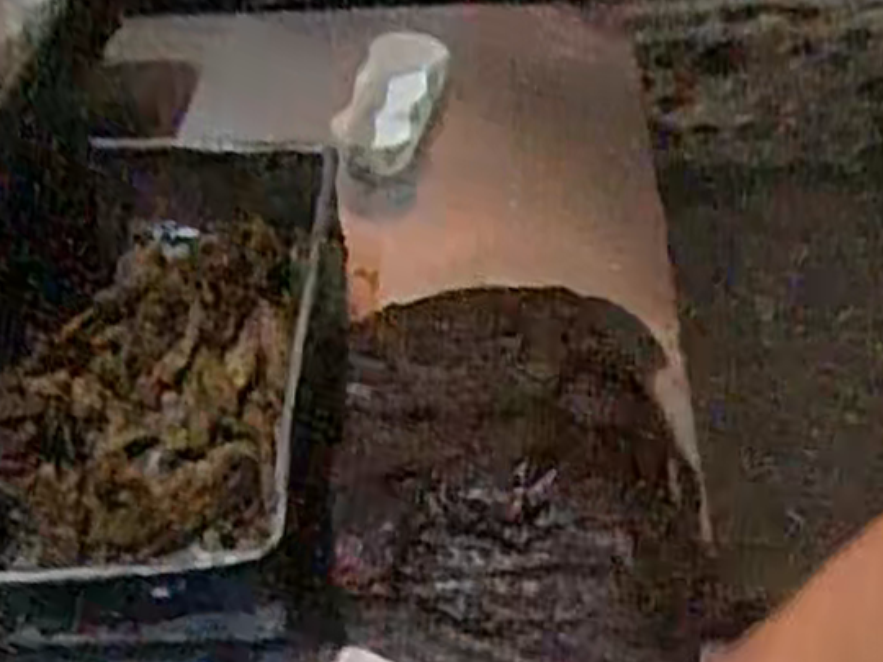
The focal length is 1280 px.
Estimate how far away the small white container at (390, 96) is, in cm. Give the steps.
Opposite edges: (426, 33), (358, 174)
Physical span: about 11.3 cm
Span in pixels = sqrt((426 - 358)^2 + (174 - 33)^2) = 157 px
Depth = focal length * physical span / span in pixels = 1280 * 11.3 / 157 = 92.1 cm
